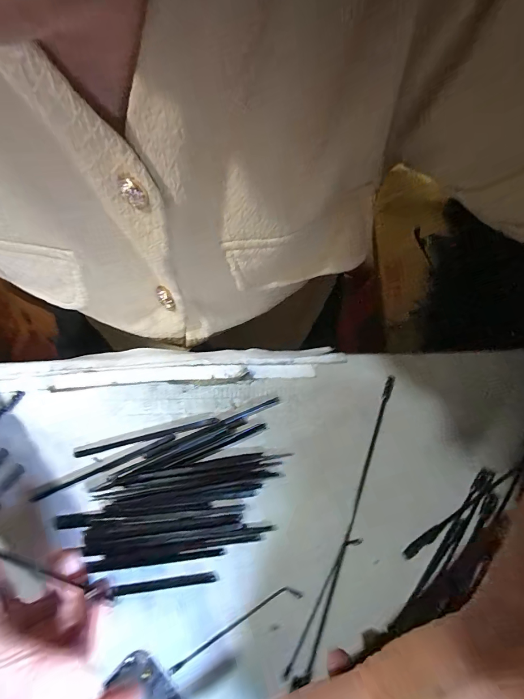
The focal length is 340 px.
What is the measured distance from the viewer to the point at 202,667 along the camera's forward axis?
0.20m

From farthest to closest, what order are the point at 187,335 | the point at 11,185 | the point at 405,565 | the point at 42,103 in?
the point at 187,335 → the point at 405,565 → the point at 11,185 → the point at 42,103

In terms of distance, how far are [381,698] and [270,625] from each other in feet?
0.33

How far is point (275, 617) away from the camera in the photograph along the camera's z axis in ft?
0.67

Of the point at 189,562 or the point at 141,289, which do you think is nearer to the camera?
the point at 189,562

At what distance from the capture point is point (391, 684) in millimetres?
121

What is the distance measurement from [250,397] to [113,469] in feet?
0.34

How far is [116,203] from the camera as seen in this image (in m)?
0.19

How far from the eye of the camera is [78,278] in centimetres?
20.7

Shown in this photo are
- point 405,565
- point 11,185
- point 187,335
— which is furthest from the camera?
point 187,335

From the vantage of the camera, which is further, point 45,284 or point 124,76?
point 45,284

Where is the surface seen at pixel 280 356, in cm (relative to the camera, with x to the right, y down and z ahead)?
(1.3, 0.5, 24.2)

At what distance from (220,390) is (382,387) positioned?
0.11m

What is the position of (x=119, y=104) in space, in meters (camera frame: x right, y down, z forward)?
(-0.070, -0.120, 0.165)

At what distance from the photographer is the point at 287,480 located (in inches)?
8.76

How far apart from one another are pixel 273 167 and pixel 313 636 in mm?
262

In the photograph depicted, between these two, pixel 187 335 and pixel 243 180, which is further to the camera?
pixel 187 335

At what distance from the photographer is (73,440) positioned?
0.24 metres

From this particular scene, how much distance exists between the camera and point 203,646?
203 mm

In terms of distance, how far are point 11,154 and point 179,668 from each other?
0.957 ft

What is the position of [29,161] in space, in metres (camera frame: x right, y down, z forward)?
(-0.114, -0.092, 0.165)

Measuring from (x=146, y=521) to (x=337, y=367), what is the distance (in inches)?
6.43

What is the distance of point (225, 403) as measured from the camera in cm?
23.8
